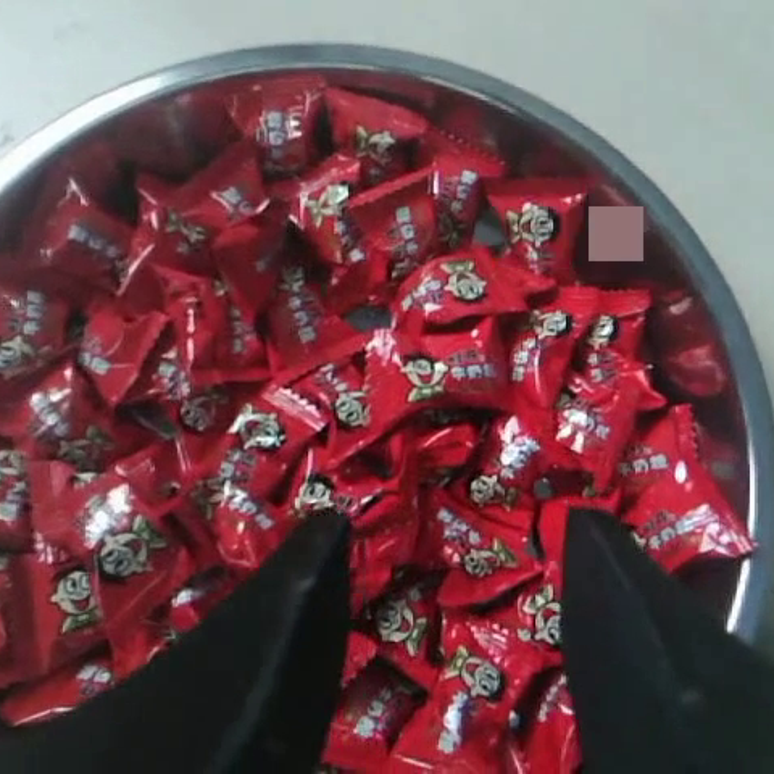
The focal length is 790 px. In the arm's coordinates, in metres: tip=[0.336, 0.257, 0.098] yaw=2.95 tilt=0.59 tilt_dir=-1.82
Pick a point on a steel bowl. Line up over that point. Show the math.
Steel bowl: at (152, 113)
Spot straight below the gripper: (439, 555)
Gap right in the picture ≈ -0.084 m
Gap up in the picture ≈ 0.121 m
Picture right, in the arm's axes = (cos(yaw), sin(yaw)) = (cos(2.95), sin(2.95)) = (-0.982, 0.190)
Picture up, in the arm's axes = (-sin(yaw), cos(yaw)) = (-0.190, -0.982)
Move = gap right * picture right + gap up * picture up = -0.084 * (-0.982, 0.190) + 0.121 * (-0.190, -0.982) = (0.059, -0.135) m
Target = tip + move = (0.336, 0.257) + (0.059, -0.135) = (0.395, 0.122) m
Distance to move = sqrt(0.059^2 + (-0.135)^2) = 0.147 m
Lined up before the move (within 0.02 m)? 0.147 >= 0.02, so no
